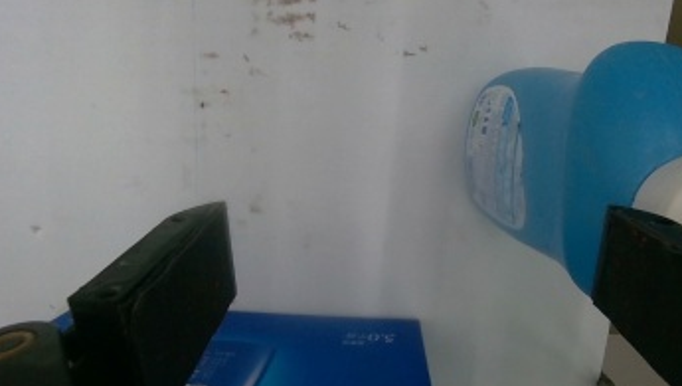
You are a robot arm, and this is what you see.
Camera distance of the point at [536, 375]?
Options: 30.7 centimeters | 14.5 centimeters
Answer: 30.7 centimeters
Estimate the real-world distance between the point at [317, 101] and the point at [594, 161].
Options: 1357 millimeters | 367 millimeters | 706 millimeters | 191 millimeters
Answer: 191 millimeters
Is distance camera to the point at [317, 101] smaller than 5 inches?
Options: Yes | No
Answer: No
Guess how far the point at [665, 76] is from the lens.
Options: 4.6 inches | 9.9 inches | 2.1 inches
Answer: 4.6 inches
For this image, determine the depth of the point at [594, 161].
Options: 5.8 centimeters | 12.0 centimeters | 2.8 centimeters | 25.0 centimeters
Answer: 12.0 centimeters
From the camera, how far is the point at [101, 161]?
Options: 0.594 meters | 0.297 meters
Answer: 0.297 meters
